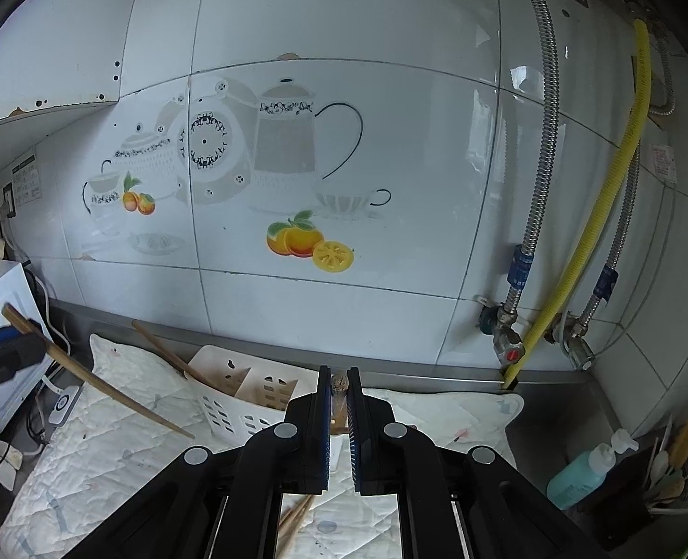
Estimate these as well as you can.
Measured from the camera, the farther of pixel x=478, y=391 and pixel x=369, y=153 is pixel x=478, y=391.
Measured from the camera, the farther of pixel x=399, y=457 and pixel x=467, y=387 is pixel x=467, y=387.
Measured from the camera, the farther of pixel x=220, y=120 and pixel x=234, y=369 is pixel x=234, y=369.
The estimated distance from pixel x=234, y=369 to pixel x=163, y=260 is 181 millimetres.
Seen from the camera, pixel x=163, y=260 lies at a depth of 343 millimetres.
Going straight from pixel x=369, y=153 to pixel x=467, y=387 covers 325 millimetres.
